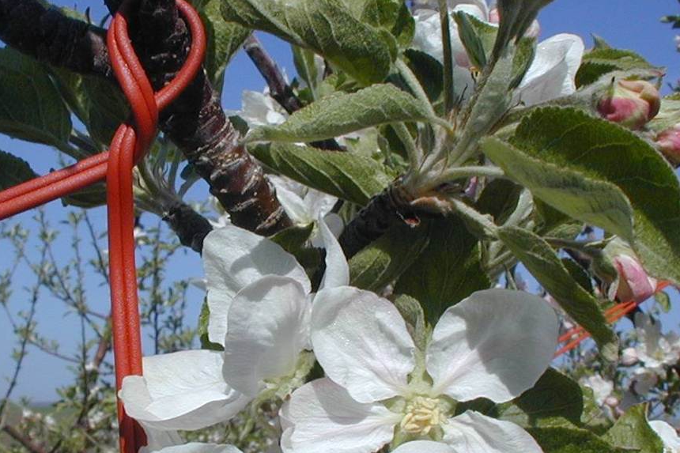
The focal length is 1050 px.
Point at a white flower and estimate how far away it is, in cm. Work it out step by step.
Position in the image: (425, 384)
Endpoints: (292, 396), (541, 375)
Span in pixels = sqrt((541 - 292)^2 + (396 - 375)^2) = 250 px
Physical span: about 4.2 cm
Distance from the camera = focal length * physical span / span in pixels = 1050 * 4.2 / 250 = 17.6 cm
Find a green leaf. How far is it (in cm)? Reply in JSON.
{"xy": [600, 183], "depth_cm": 14.5}
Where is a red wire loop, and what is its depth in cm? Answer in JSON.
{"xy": [119, 247], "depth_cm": 17.5}
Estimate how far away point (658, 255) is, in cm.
15.8
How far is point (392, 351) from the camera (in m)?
0.18
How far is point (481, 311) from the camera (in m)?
0.18
